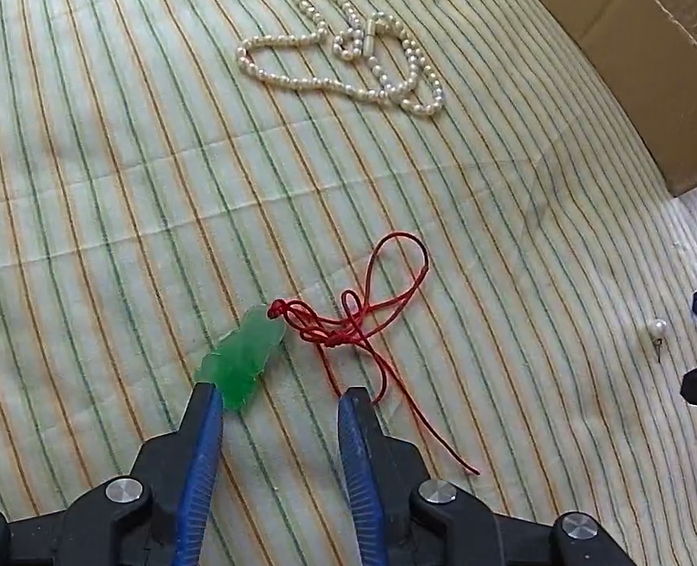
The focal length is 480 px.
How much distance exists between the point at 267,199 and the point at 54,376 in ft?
0.26

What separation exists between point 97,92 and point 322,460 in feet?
0.44

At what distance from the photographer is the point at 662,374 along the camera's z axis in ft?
0.58

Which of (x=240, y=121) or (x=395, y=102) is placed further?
(x=395, y=102)

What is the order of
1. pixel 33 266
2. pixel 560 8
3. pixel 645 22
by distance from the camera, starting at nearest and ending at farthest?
1. pixel 33 266
2. pixel 645 22
3. pixel 560 8

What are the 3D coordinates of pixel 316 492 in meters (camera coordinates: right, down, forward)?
(-0.007, 0.058, 0.125)

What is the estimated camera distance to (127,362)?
118 millimetres

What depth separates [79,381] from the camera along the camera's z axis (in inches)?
4.41

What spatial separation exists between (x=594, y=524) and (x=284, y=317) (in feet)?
0.31

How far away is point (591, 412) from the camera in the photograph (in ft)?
0.53

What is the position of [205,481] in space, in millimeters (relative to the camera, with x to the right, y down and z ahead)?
(-28, 41, 90)

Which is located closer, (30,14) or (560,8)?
(30,14)

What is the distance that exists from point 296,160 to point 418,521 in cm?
11.1

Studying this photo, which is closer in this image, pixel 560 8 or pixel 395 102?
pixel 395 102

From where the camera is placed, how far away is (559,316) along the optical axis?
0.17m

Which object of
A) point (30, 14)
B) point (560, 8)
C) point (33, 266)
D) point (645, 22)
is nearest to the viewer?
point (33, 266)

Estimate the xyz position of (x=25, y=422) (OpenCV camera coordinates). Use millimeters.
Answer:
(-85, 38, 104)

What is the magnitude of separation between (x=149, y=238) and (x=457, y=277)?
96 mm

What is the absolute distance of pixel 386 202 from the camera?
0.502 ft

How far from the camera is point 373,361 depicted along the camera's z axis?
0.454ft

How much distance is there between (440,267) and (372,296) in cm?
2.6

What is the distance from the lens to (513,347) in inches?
6.11

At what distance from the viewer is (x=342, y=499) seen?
126 mm
